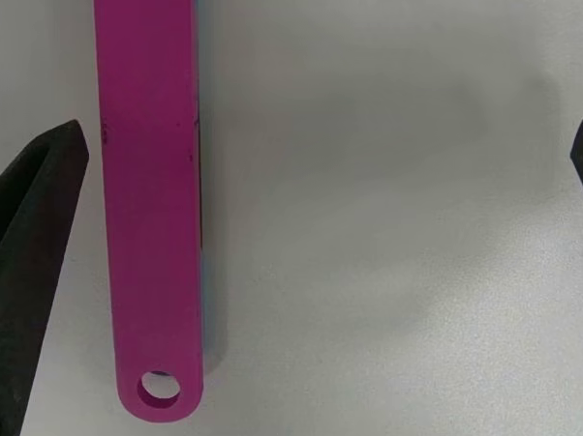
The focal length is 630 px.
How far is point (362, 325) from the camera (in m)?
0.152
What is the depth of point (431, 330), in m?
0.152
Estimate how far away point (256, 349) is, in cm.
15.5
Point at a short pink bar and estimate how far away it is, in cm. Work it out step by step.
Location: (148, 121)
Opposite edges: (101, 123), (197, 119)
Span in the image = sqrt((197 - 101)^2 + (123 - 119)^2) = 96 px
Actual span ≈ 2.0 cm
Distance from the camera = focal length * actual span / span in the image = 630 * 2.0 / 96 = 13.1 cm
